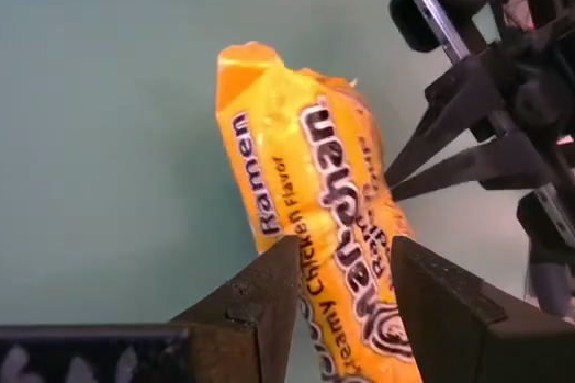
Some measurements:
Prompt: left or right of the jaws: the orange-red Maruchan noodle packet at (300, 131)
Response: left

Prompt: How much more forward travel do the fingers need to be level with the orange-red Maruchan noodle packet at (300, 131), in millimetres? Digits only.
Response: 11

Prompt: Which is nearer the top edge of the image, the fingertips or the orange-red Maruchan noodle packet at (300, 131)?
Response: the orange-red Maruchan noodle packet at (300, 131)

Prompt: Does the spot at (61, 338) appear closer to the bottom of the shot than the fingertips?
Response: yes

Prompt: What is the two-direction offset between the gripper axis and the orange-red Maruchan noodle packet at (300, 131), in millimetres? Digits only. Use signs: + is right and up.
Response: [-14, 35]

